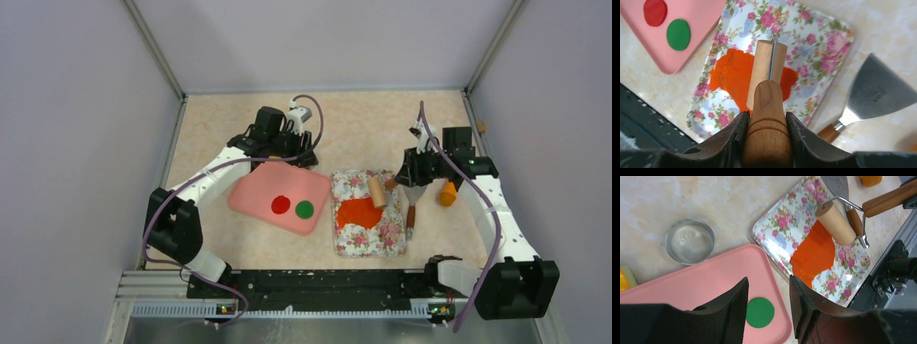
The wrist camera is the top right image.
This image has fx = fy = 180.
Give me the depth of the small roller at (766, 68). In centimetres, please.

22.4 cm.

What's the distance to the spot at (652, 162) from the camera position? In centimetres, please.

3.3 cm.

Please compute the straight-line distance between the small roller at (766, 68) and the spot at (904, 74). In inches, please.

7.5 in.

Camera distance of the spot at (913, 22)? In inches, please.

9.1 in.

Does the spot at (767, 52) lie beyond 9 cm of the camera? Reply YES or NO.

YES.

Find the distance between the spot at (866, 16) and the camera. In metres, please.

0.251 m.

